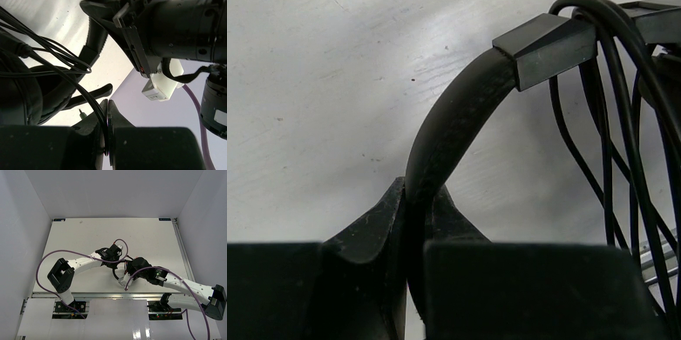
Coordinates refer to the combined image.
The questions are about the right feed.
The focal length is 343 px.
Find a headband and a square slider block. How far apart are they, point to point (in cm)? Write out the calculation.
Headband: at (454, 118), depth ≈ 9.9 cm
Square slider block: at (545, 45), depth ≈ 9.2 cm
Gap in the image plane ≈ 3.1 cm
Depth gap = 9.9 − 9.2 = 0.7 cm
Total distance = √(gap in the image plane² + depth gap²) = √(3.1² + 0.7²) = 3.2 cm
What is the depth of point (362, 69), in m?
0.177
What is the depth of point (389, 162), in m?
0.201
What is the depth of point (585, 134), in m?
0.214
